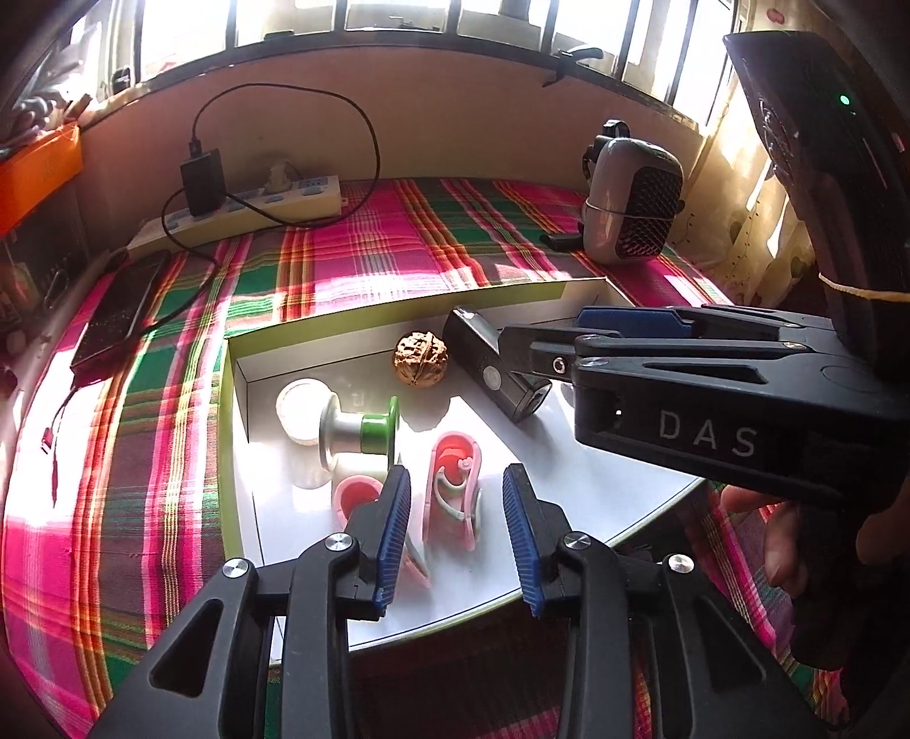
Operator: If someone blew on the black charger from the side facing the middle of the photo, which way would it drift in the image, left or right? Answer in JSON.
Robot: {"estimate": "left"}
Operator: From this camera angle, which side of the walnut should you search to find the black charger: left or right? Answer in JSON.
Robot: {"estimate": "left"}
